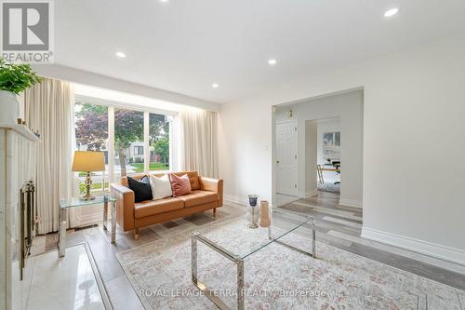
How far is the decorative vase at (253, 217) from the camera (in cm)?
220.0
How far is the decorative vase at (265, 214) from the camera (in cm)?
218.2
